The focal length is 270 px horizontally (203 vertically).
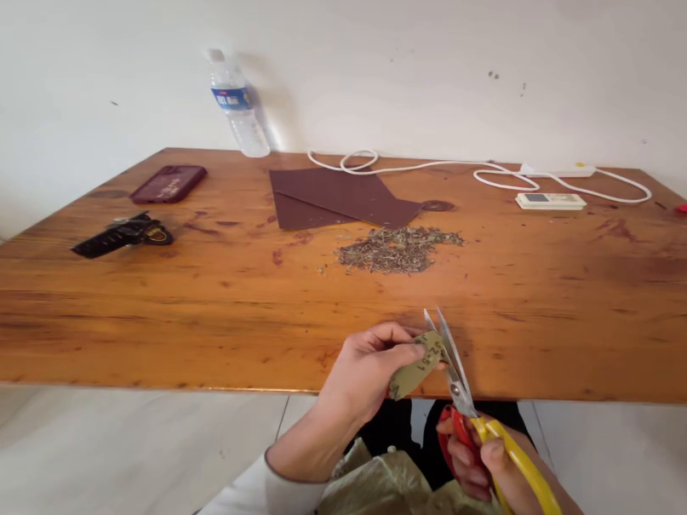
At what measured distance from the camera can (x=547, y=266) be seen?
0.343m

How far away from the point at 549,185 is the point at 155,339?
2.444 ft

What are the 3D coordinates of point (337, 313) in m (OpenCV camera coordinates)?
(-0.005, 0.090, 0.321)

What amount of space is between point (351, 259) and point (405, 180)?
1.014 feet

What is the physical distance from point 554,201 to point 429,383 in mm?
481

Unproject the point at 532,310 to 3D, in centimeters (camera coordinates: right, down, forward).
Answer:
(23.5, 8.7, 28.7)

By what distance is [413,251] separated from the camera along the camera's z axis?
393 mm

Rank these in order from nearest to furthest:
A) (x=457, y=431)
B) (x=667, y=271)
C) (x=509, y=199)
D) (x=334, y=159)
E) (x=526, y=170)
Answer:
(x=457, y=431)
(x=667, y=271)
(x=509, y=199)
(x=526, y=170)
(x=334, y=159)

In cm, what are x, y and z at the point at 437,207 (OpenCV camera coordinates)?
(17.6, -12.5, 48.6)

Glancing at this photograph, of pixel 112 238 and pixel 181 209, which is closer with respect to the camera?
pixel 112 238

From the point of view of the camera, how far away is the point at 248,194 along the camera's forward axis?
22.48 inches

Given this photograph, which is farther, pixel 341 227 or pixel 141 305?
pixel 341 227

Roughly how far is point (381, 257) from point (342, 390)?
241 mm

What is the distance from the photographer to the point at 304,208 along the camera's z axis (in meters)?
0.506

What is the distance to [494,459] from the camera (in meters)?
0.154

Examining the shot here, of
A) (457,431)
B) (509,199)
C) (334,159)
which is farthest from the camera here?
(334,159)

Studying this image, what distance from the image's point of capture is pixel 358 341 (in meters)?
0.228

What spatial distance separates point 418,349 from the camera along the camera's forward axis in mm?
220

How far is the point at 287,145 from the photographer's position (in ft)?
2.316

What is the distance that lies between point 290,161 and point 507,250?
551mm

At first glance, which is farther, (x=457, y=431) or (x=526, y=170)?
(x=526, y=170)

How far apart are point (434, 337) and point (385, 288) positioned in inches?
4.85

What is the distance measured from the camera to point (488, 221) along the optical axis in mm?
443
